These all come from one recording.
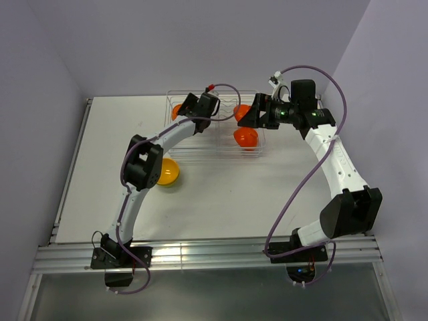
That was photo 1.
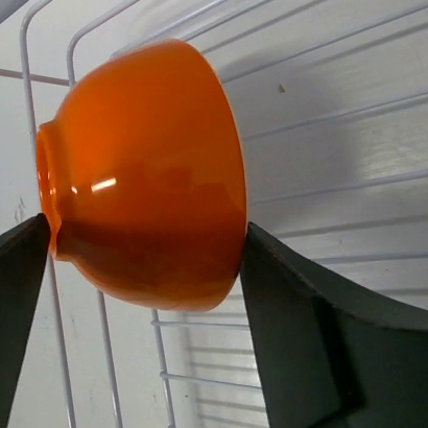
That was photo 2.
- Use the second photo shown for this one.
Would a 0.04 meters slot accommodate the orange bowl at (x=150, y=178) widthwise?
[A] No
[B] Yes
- [A] No
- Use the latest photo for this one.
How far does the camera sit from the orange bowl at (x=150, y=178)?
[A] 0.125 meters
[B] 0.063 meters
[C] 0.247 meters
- [A] 0.125 meters
